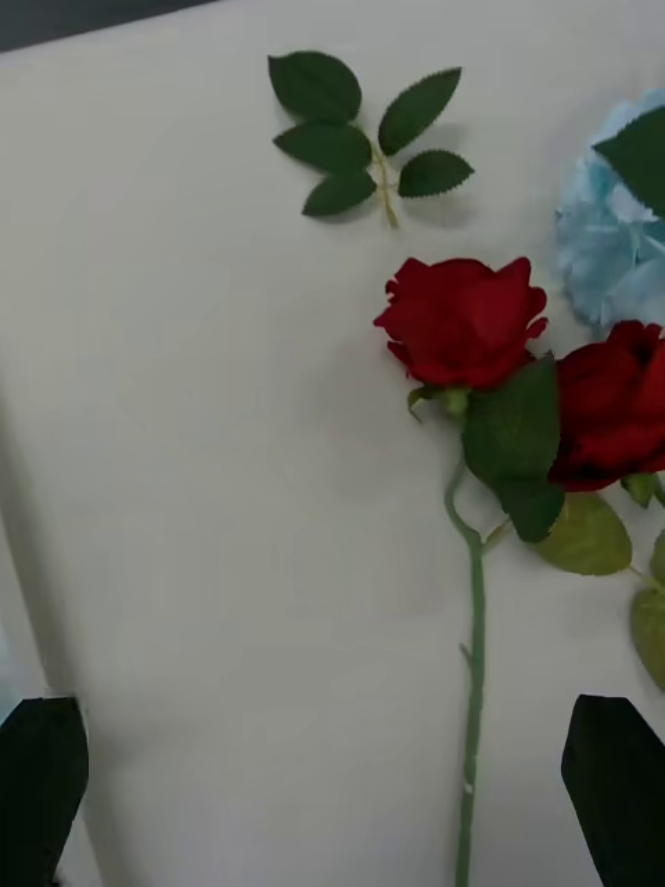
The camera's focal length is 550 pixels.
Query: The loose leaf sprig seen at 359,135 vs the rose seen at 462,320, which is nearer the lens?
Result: the rose
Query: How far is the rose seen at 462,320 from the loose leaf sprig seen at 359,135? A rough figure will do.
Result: roughly 16 centimeters
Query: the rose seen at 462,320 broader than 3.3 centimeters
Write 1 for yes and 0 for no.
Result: 1
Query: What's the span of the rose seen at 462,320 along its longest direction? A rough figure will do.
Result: roughly 8 centimeters
